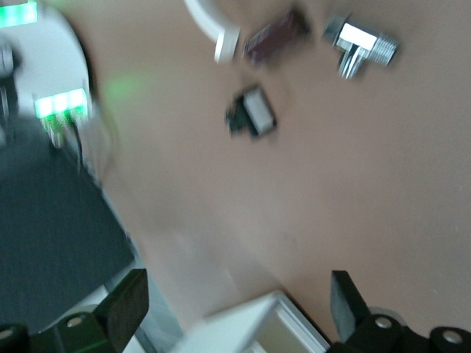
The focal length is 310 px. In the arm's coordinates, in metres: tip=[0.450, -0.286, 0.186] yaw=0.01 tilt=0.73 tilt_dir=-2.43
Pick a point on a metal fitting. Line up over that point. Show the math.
Metal fitting: at (360, 42)
Going straight down, the gripper lands at: (358, 148)
Gap right in the picture ≈ -0.005 m
Gap up in the picture ≈ 0.098 m
Picture right, in the arm's axes = (cos(yaw), sin(yaw)) = (cos(0.01), sin(0.01)) = (1.000, 0.010)
Picture up, in the arm's axes = (-sin(yaw), cos(yaw)) = (-0.010, 1.000)
Move = gap right × picture right + gap up × picture up = -0.005 × (1.000, 0.010) + 0.098 × (-0.010, 1.000) = (-0.006, 0.098) m
Goal = tip + move = (0.450, -0.286) + (-0.006, 0.098) = (0.444, -0.188) m
Length of the move = √((-0.006)² + 0.098²) = 0.098 m
Lined up before moving (within 0.02 m)? 0.098 ≥ 0.02, so no
